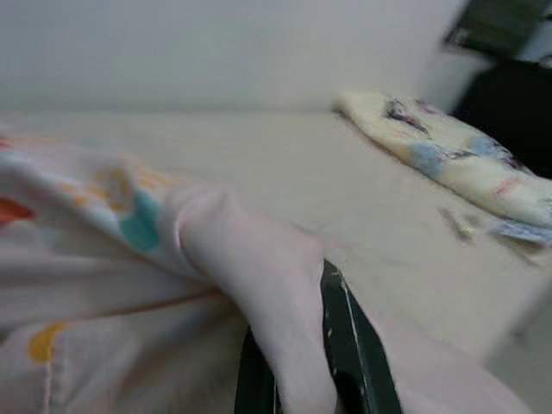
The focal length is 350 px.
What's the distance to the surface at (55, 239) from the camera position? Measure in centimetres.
11.9 centimetres

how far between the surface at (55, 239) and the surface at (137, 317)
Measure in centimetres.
4.8 centimetres

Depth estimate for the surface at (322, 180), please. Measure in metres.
0.954 metres

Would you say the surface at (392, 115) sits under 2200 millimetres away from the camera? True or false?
true

